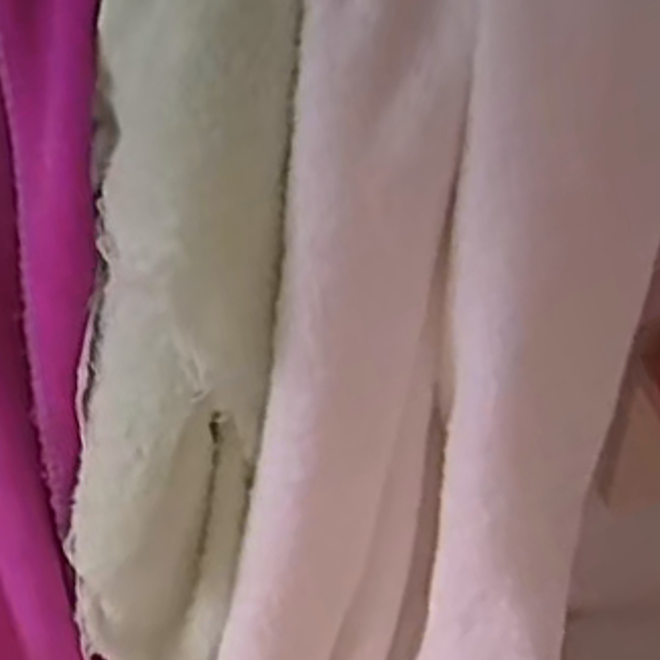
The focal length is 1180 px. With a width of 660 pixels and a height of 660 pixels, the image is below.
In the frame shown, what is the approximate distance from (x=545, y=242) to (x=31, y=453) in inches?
7.59

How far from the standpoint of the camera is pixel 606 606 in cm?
98.2

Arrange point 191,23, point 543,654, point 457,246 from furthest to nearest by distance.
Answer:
point 543,654 > point 457,246 > point 191,23

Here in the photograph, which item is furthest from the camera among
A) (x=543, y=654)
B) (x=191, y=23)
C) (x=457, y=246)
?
(x=543, y=654)

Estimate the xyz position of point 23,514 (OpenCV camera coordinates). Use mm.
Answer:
(-110, 67, 427)

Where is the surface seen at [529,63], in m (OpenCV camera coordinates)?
(0.063, -0.084, 0.377)

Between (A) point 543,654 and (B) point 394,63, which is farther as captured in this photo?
(A) point 543,654

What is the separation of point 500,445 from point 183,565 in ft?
0.439

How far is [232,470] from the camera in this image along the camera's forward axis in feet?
1.414

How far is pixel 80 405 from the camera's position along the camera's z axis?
0.408m

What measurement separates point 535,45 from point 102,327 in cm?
16.7

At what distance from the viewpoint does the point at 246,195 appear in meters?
0.377

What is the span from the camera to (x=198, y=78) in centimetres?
35.9

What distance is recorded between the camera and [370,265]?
0.384m

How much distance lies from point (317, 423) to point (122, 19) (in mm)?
142

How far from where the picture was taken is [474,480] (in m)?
0.417

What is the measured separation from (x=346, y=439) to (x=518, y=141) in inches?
4.59

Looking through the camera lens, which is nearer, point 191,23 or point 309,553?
point 191,23

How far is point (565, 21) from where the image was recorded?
37.8cm

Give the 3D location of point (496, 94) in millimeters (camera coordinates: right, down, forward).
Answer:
(53, -74, 378)

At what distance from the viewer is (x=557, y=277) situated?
406mm

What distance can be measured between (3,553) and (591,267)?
237 mm

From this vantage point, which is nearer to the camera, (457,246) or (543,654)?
(457,246)
